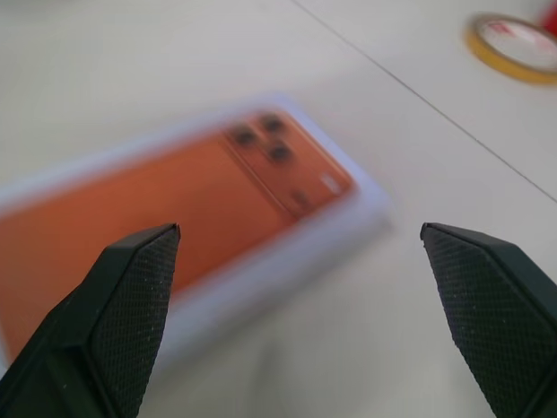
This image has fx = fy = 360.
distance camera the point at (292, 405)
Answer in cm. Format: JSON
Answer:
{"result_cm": 14}
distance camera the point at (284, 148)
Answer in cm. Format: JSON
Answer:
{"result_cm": 21}
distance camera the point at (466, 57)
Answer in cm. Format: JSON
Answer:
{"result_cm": 35}
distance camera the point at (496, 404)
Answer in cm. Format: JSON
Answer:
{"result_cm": 7}
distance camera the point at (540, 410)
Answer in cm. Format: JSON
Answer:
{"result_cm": 6}
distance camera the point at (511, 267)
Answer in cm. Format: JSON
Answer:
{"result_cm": 7}
